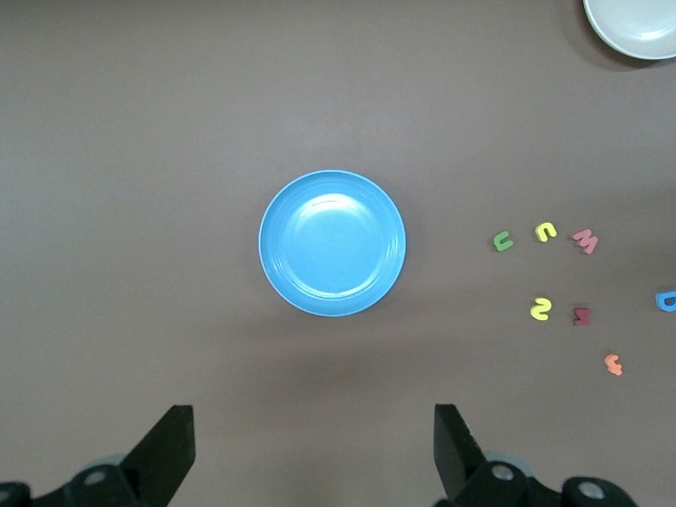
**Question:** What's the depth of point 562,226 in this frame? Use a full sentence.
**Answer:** The depth of point 562,226 is 0.573 meters.

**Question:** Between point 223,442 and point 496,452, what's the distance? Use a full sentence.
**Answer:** A string stretched from point 223,442 to point 496,452 would measure 0.409 meters.

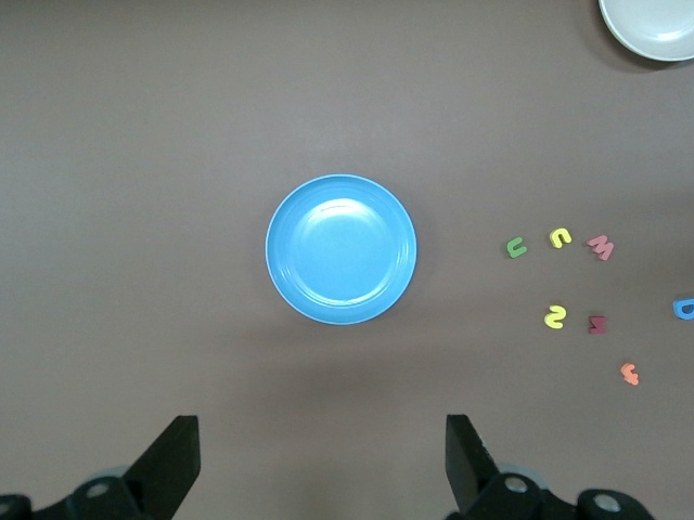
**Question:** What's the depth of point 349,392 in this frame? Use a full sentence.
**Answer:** The depth of point 349,392 is 0.596 meters.

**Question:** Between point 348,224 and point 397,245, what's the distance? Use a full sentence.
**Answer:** A string stretched from point 348,224 to point 397,245 would measure 0.071 meters.

